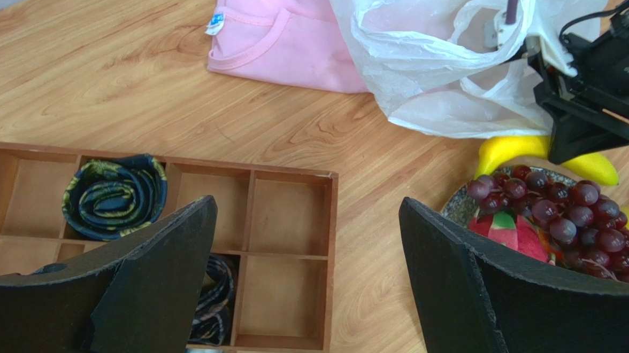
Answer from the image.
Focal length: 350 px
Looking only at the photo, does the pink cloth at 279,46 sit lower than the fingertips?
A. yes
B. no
B
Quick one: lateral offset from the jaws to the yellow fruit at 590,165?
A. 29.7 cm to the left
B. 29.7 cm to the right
B
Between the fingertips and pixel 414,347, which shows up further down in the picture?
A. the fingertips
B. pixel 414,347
B
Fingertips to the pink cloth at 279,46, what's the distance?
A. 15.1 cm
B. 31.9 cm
B
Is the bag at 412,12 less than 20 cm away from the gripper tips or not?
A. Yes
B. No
B
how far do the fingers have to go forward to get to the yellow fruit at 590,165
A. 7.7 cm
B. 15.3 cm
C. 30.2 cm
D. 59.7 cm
B
